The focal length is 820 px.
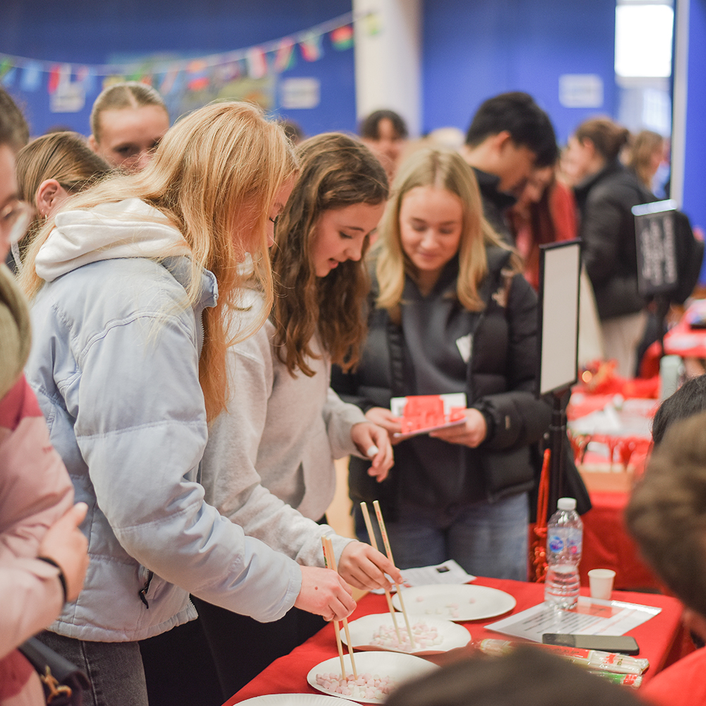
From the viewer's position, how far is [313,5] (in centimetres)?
890

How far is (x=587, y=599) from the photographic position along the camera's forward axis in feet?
6.15

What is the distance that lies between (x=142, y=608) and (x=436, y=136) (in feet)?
20.5

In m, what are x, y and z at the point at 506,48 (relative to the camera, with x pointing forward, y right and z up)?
(8.78, 1.65, 3.27)

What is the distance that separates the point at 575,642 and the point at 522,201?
2.63 m

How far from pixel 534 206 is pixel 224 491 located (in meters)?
2.84

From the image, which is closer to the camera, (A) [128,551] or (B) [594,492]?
(A) [128,551]

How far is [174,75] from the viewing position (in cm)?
904

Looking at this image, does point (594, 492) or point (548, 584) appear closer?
point (548, 584)

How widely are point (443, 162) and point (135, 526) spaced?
5.05ft

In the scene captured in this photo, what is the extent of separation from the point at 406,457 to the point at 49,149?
1.27 metres

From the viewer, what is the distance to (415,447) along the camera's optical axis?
2328 mm

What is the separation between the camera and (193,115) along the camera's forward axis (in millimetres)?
1412

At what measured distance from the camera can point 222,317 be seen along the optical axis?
4.57ft

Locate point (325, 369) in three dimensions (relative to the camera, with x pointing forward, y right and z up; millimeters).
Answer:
(1963, -65, -40)

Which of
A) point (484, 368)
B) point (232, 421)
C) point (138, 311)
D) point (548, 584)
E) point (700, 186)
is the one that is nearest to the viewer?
point (138, 311)

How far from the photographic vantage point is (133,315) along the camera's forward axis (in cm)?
120

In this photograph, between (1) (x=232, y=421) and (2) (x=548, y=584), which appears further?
(2) (x=548, y=584)

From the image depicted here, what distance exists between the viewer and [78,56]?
30.0ft

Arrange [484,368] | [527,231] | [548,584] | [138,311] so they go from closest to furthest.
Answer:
[138,311] < [548,584] < [484,368] < [527,231]

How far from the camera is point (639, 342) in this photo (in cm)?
573

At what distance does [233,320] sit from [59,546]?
742 millimetres

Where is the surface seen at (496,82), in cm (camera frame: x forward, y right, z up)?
(888, 156, 293)
